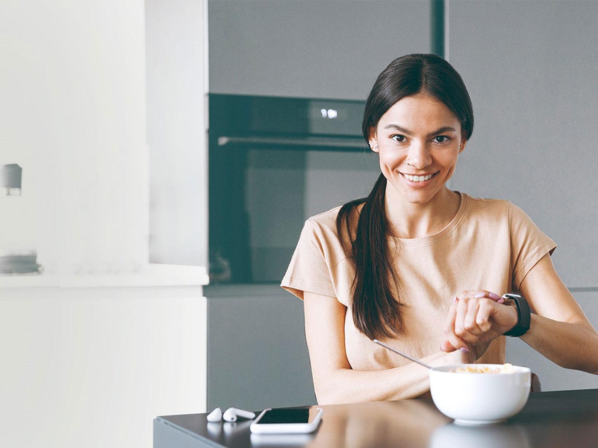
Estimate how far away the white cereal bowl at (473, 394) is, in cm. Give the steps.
Edge pixels: (430, 391), (530, 391)
True span across the view ~ 12.5 cm
Span in pixels = 530 - 430 = 100 px
Focal length ~ 750 px
Depth = focal length * true span / span in pixels = 750 * 12.5 / 100 = 93.8 cm
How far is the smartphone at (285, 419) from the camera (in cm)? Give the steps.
Edge pixels: (252, 422), (321, 421)
True span across the view ~ 8.3 cm
Span in pixels = sqrt((321 - 252)**2 + (422 - 421)**2) = 69 px
Depth = focal length * true span / span in pixels = 750 * 8.3 / 69 = 90.2 cm
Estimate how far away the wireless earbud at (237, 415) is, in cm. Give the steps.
Edge pixels: (222, 414), (256, 414)
True span across the view ~ 4.2 cm
Span in pixels = 256 - 222 = 34 px
Depth = focal length * true span / span in pixels = 750 * 4.2 / 34 = 92.6 cm
